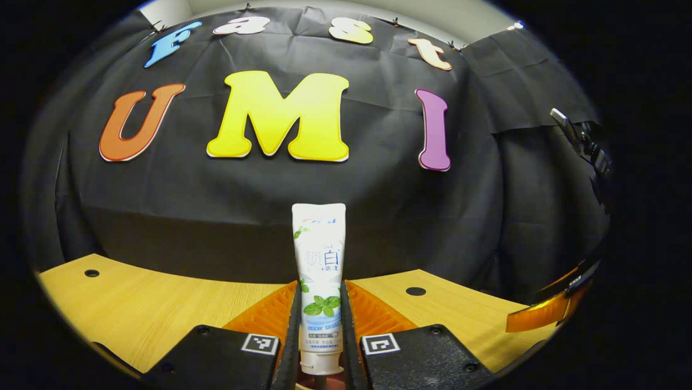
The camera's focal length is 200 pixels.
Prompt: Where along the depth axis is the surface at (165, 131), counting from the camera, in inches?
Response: 12.4 inches

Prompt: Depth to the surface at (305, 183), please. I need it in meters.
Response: 0.434 meters

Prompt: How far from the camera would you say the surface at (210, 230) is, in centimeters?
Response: 34.7 centimeters

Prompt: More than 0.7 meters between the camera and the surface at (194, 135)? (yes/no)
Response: no

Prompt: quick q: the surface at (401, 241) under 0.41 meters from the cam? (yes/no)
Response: no

